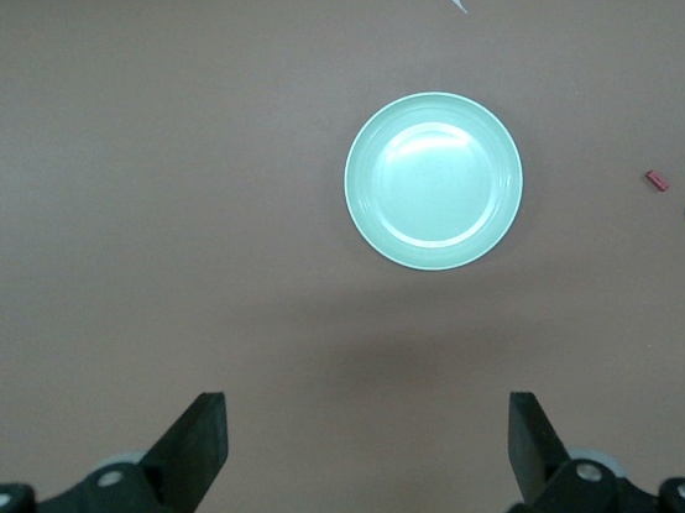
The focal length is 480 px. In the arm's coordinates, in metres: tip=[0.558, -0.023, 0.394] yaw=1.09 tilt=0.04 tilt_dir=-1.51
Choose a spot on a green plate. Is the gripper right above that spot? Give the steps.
Green plate: at (433, 179)
Where the gripper would land: (401, 239)
Offset right in the picture ≈ 0.037 m
Offset up in the picture ≈ 0.068 m
Picture right, in the arm's axes = (cos(yaw), sin(yaw)) = (cos(1.09), sin(1.09)) = (0.462, 0.887)
Picture up, in the arm's axes = (-sin(yaw), cos(yaw)) = (-0.887, 0.462)
Move = offset right × picture right + offset up × picture up = 0.037 × (0.462, 0.887) + 0.068 × (-0.887, 0.462) = (-0.043, 0.064) m
Goal = tip + move = (0.558, -0.023) + (-0.043, 0.064) = (0.515, 0.041) m
Distance to move = √((-0.043)² + 0.064²) = 0.077 m
Lined up (within 0.02 m)? 0.077 ≥ 0.02, so no
